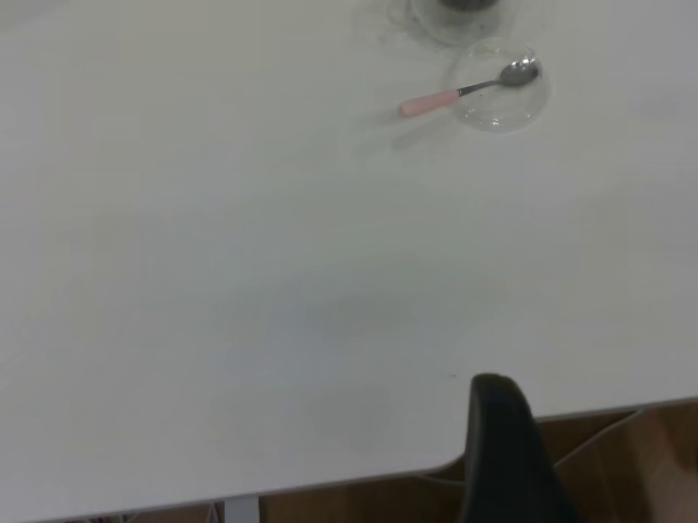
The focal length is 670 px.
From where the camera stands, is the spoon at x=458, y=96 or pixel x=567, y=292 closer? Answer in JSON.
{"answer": "pixel x=567, y=292"}
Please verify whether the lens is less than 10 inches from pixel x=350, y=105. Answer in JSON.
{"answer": false}
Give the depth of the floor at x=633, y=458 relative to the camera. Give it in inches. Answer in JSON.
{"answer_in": 49.2}
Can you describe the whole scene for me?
A mostly bare white tabletop fills the view, with a few items near its top edge: a clear round dish with a spoon across it, and part of a clear item with something dark in it. A dark gripper finger reaches in from the bottom, and a brownish floor shows below the table's edge.
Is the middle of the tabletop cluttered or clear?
Clear
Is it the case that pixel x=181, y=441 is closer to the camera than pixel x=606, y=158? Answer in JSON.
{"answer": true}
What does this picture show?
It shows a white table seen from above, with a pink-handled spoon resting on a clear round dish and a dark gripper finger at the bottom.
